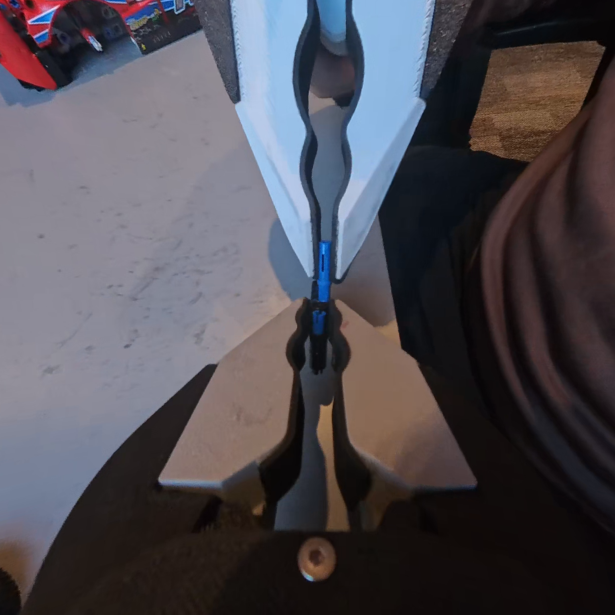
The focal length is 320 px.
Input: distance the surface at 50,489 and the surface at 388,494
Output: Around 6.6 inches.
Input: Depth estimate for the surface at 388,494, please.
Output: Estimated at 2.5 inches.
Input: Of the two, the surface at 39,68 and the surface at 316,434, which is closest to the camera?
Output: That would be the surface at 316,434.
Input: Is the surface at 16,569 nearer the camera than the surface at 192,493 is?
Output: No
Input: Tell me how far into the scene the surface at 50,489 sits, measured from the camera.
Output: The depth is 5.8 inches.
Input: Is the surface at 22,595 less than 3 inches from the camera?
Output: No
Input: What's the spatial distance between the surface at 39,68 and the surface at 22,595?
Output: Around 13.2 inches.
